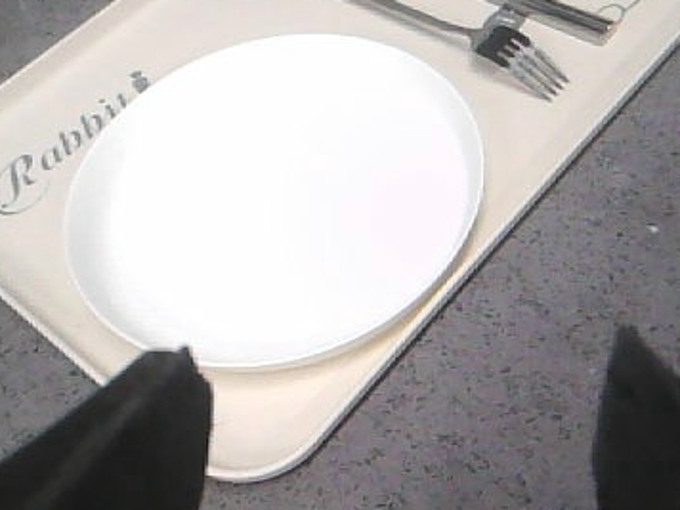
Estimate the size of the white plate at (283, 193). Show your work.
Real size ≈ 18.1 cm
Edges: (73, 276), (474, 128)
Size in pixels = √((474 − 73)² + (276 − 128)²) = 427 px
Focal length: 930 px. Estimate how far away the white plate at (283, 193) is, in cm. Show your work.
Distance = focal length × real size / size in pixels = 930 × 18.1 / 427 = 39.4 cm
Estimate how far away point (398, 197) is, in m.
0.41
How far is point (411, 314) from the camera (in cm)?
37.1
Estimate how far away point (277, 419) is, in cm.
35.4
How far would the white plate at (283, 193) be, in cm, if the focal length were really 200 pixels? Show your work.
Distance = focal length × real size / size in pixels = 200 × 18.1 / 427 = 8.5 cm
